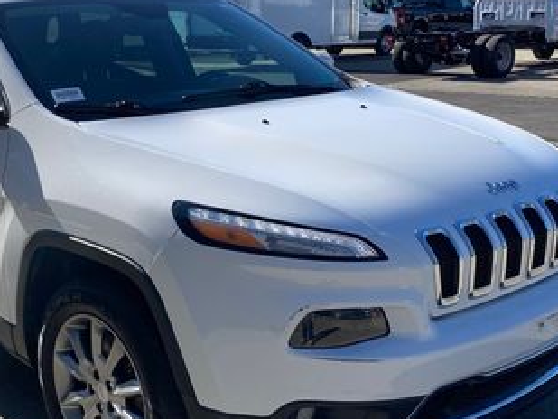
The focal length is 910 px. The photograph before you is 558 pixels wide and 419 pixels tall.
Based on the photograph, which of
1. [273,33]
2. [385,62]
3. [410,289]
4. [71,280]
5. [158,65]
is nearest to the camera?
[410,289]

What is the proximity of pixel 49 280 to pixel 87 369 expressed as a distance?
1.25ft

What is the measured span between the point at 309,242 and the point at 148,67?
153cm

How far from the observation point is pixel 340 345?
2583 millimetres

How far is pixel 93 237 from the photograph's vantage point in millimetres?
2927

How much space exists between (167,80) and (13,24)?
663mm

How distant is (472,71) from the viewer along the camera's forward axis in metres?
21.6

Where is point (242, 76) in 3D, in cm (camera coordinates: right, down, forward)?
(-16, -58, 400)

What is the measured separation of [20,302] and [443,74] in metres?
18.8

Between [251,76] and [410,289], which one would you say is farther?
[251,76]

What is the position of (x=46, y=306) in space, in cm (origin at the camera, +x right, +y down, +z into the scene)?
(-85, 35, 328)

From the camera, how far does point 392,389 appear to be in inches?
101

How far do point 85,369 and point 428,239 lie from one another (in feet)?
4.26

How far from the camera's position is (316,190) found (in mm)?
2734

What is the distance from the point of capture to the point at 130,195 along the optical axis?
2847 mm

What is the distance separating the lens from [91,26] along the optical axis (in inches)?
152

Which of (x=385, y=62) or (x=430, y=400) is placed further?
(x=385, y=62)

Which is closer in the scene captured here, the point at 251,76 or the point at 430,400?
the point at 430,400

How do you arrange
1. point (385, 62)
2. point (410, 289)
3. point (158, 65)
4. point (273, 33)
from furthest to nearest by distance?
point (385, 62) > point (273, 33) > point (158, 65) > point (410, 289)

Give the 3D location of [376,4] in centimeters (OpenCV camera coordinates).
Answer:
(290, -614, 2753)

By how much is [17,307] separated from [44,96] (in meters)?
0.80

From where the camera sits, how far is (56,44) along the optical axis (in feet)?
12.1

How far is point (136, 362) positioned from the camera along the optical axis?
9.45 feet
